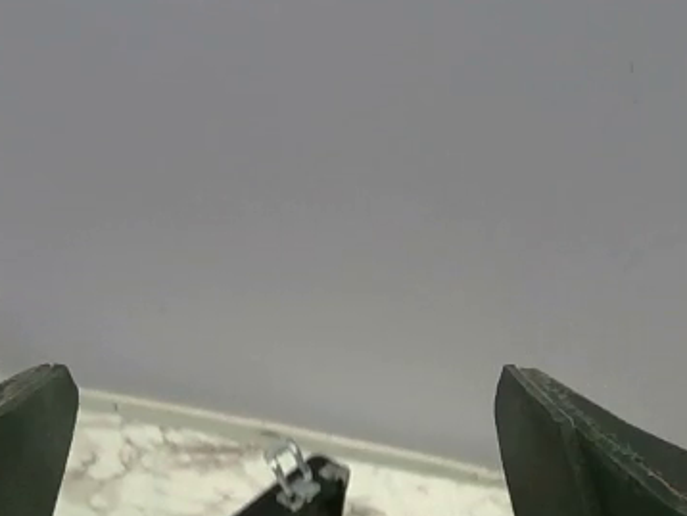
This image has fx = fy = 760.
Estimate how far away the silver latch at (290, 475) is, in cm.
47.2
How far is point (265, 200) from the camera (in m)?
0.730
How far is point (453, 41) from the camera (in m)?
0.641
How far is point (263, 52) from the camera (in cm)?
65.2
